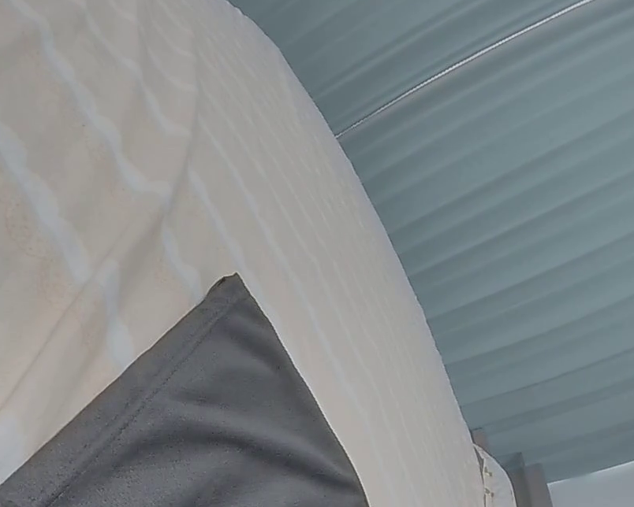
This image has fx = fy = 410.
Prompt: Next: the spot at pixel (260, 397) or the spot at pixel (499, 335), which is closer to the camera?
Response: the spot at pixel (260, 397)

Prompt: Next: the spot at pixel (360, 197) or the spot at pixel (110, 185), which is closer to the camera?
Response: the spot at pixel (110, 185)

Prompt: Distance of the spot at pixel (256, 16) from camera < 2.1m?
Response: yes

